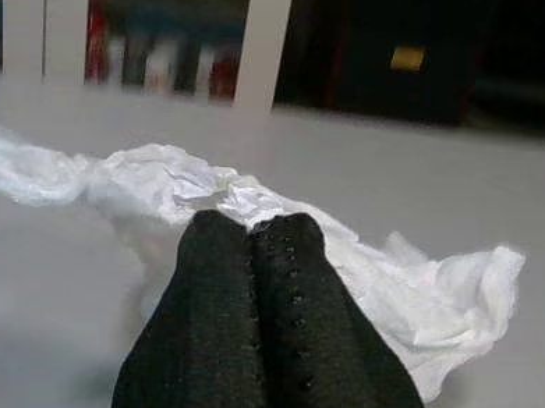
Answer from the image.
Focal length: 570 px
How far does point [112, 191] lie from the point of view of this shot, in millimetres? approx. 120 millimetres
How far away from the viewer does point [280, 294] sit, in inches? approx. 2.8 inches
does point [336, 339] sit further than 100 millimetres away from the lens no
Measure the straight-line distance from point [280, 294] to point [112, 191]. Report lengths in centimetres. approx. 6.1 centimetres
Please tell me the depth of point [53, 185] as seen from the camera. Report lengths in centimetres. approx. 12.3 centimetres
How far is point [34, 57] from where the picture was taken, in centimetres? approx. 86.6 centimetres
